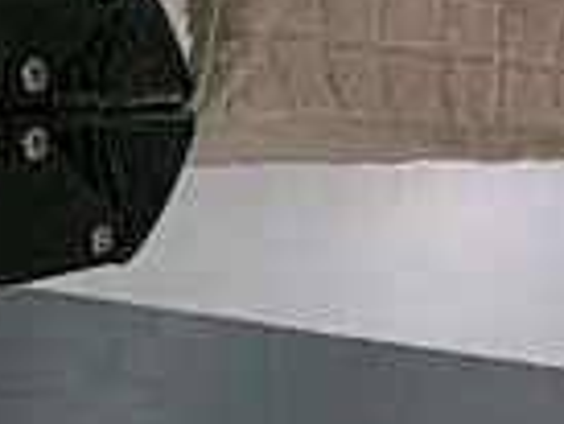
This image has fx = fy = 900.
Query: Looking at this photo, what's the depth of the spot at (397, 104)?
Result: Around 0.347 m.
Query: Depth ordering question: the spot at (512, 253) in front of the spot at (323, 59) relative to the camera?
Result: No.
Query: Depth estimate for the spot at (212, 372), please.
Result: Around 1.582 m.
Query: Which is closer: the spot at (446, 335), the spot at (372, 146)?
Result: The spot at (372, 146).
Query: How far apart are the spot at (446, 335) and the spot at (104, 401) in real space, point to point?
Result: Around 1.188 m.
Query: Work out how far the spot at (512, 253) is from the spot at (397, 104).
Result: Around 0.116 m.
